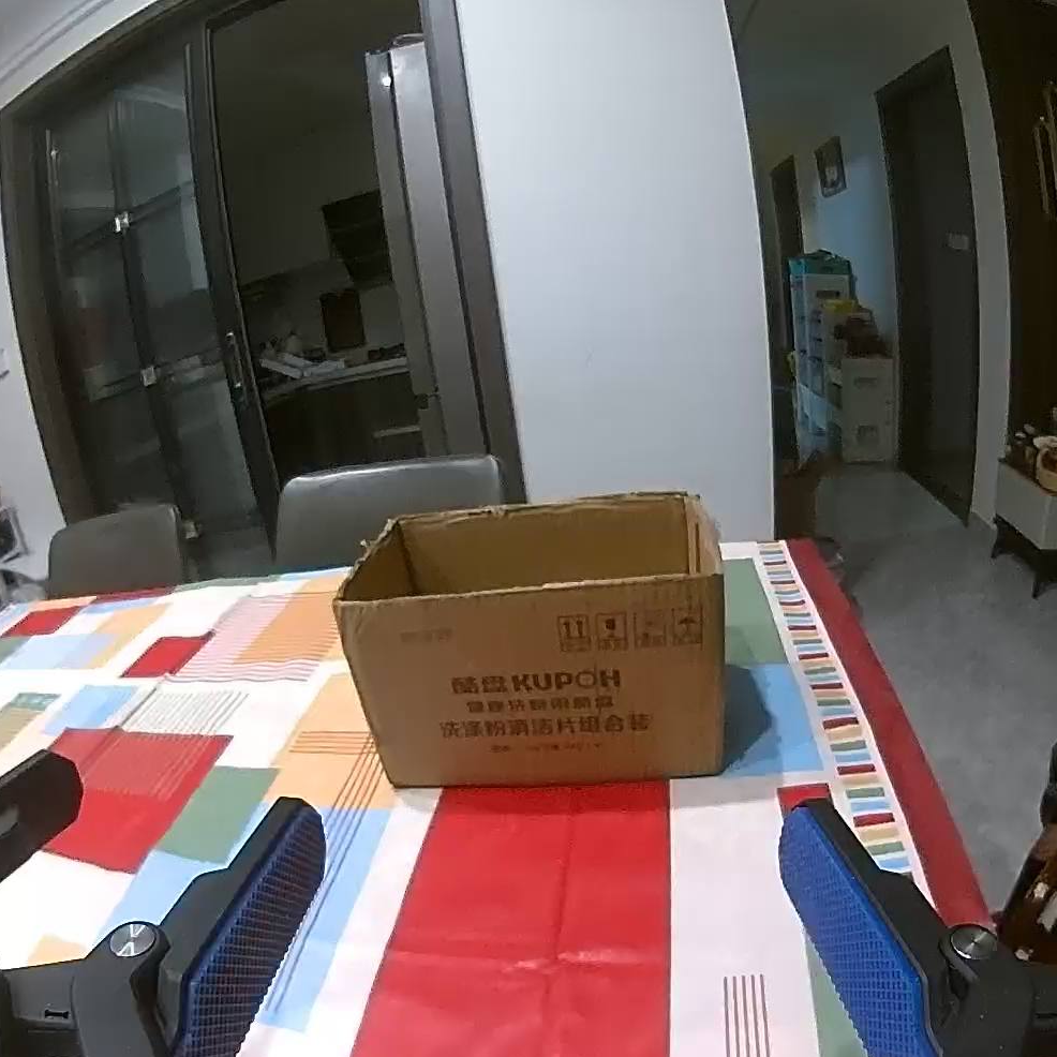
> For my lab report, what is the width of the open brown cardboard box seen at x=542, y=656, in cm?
To fit around the open brown cardboard box seen at x=542, y=656, the fingers should spread 23.4 centimeters.
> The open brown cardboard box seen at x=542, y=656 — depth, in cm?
From the lens, the open brown cardboard box seen at x=542, y=656 is about 39.0 centimeters away.
